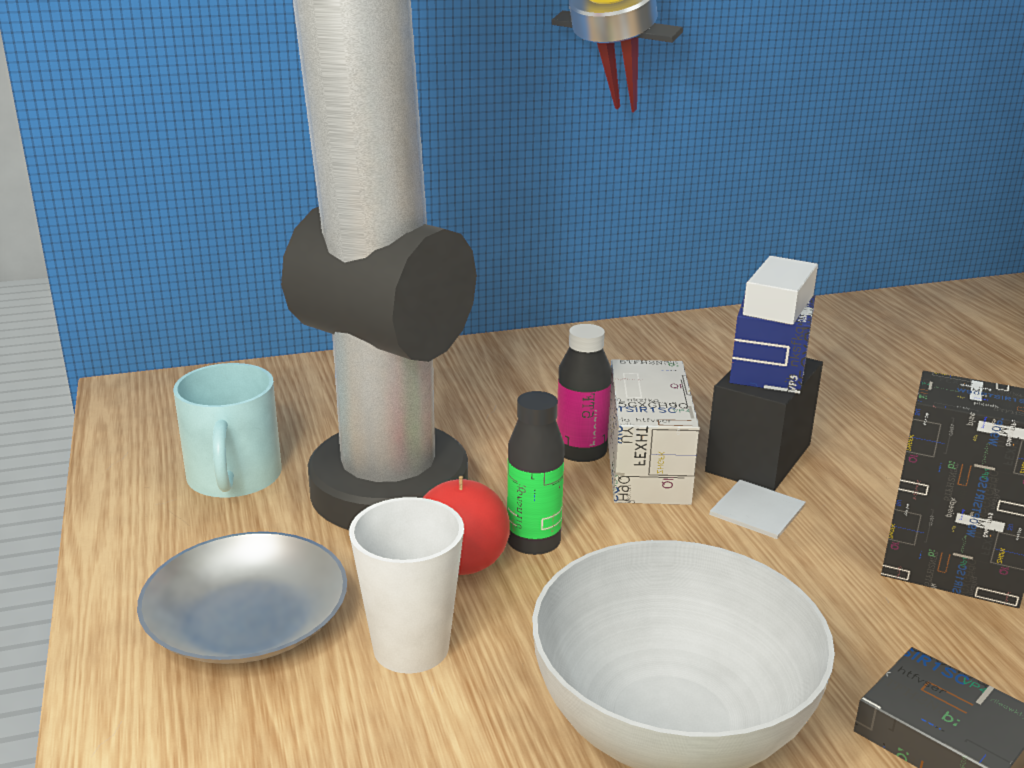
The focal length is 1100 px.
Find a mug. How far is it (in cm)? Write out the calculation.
Position in the image: (228, 429)
Opposite edges: (221, 364), (234, 496)
Apparent span = √((234 - 221)² + (496 - 364)²) = 133 px
Physical span ≈ 11.6 cm
Depth = focal length × physical span / apparent span = 1100 × 11.6 / 133 = 95.9 cm
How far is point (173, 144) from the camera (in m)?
1.029
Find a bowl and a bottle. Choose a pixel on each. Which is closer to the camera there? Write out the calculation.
Bowl: at (242, 597), depth ≈ 78.8 cm
Bottle: at (584, 395), depth ≈ 93.9 cm
Depths: 78.8 < 93.9
Closer: bowl
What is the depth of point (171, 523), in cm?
87.7
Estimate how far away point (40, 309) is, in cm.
295.1
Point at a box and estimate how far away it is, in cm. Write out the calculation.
Position in the image: (962, 492)
Opposite edges: (950, 591), (993, 383)
Apparent span = √((993 - 950)² + (591 - 383)²) = 212 px
Physical span ≈ 15.7 cm
Depth = focal length × physical span / apparent span = 1100 × 15.7 / 212 = 81.5 cm
